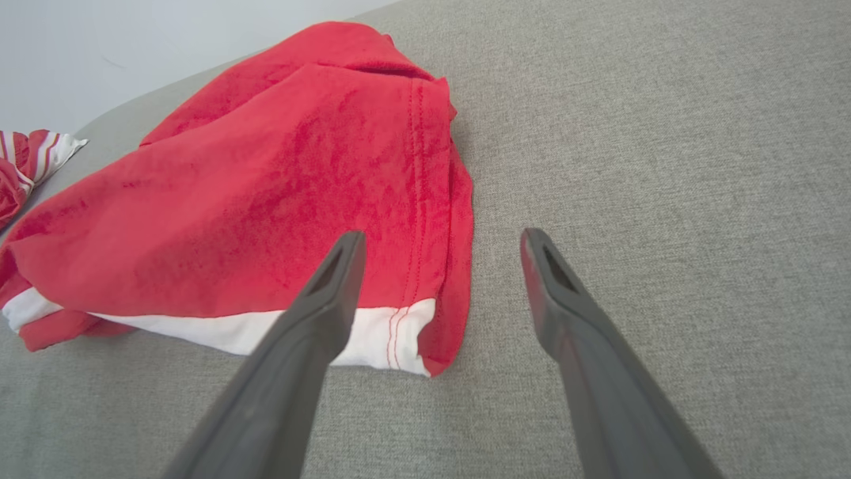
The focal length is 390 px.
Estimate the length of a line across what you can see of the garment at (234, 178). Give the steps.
Physical span ≈ 16.2 cm
Opposite edges: (224, 349), (242, 62)
Span in pixels = √((242 - 224)² + (349 - 62)²) = 288 px
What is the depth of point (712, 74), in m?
0.201
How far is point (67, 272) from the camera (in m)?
0.211
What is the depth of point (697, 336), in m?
0.144
